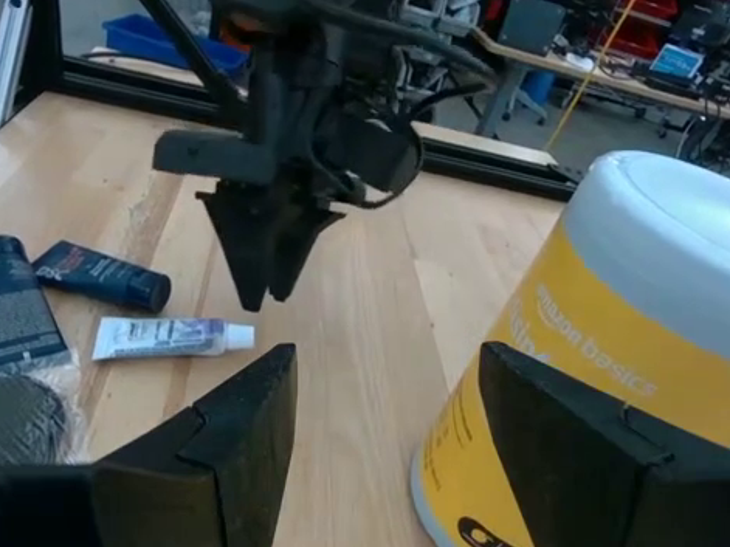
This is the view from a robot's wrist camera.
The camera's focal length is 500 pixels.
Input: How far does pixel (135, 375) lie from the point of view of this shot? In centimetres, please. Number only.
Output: 30.8
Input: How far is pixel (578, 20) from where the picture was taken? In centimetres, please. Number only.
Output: 237.1
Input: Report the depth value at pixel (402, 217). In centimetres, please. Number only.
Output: 56.4
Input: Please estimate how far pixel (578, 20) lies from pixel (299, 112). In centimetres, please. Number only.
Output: 257.8
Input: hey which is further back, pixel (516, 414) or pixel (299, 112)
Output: pixel (299, 112)
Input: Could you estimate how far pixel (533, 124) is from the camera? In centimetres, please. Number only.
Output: 372.6
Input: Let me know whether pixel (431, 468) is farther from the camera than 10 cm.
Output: yes
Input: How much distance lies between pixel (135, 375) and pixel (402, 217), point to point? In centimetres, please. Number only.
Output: 34.1
